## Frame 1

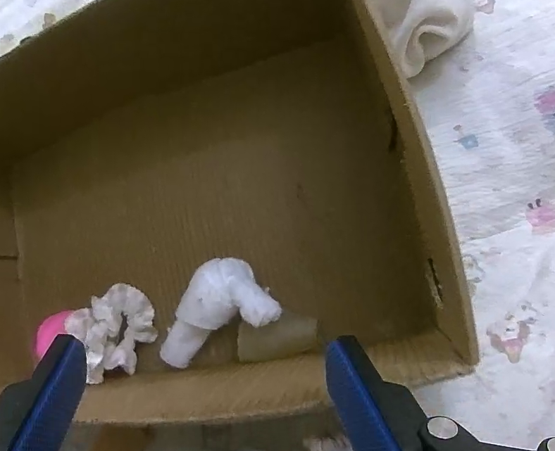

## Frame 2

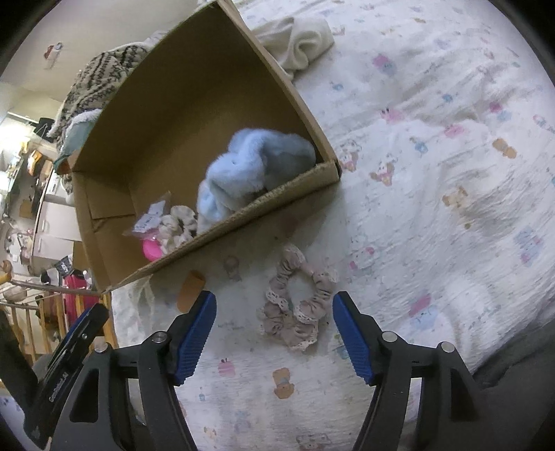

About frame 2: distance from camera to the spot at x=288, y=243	17.4 cm
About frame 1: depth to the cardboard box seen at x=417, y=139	13.3 cm
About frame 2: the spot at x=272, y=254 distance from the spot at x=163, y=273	15.5 cm
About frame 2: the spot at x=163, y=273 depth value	24.2 cm
